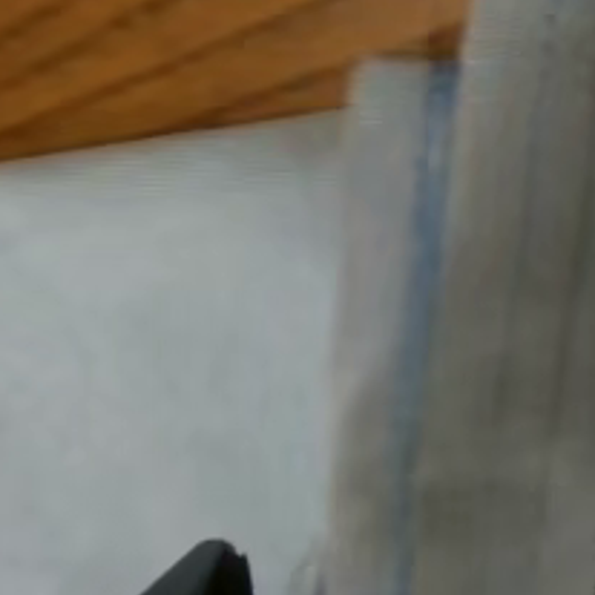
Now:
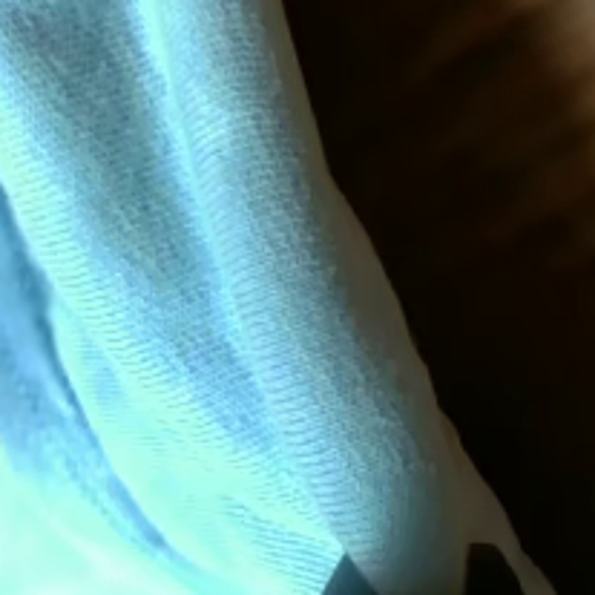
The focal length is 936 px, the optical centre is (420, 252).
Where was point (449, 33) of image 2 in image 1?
out of view
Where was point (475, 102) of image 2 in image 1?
out of view
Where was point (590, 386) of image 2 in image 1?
out of view
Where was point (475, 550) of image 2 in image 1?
on the gripper
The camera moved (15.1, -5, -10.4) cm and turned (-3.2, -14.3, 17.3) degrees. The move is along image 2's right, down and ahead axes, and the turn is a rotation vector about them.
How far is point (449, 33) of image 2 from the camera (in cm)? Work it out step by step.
Match in image 1: out of view, so can't triangulate
Estimated depth ≈ 13.3 cm
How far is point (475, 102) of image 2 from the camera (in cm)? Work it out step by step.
Match in image 1: out of view, so can't triangulate
Estimated depth ≈ 13.6 cm
